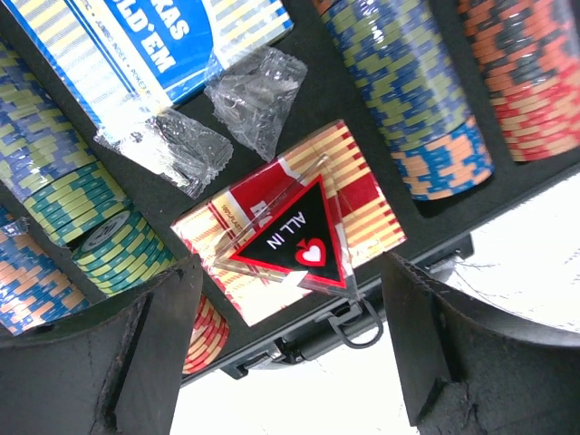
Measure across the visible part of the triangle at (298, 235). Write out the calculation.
True size: about 4.6 cm
Edges: (288, 274), (315, 178)
Apparent size = sqrt((315 - 288)^2 + (274 - 178)^2) = 100 px
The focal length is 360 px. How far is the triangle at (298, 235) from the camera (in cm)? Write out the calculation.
Distance = focal length * true size / apparent size = 360 * 4.6 / 100 = 16.6 cm
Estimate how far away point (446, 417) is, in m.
0.087
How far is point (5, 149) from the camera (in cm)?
13.9
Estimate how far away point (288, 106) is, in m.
0.152
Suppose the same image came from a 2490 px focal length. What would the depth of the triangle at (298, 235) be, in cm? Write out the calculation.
Distance = focal length * true size / apparent size = 2490 * 4.6 / 100 = 114.5 cm
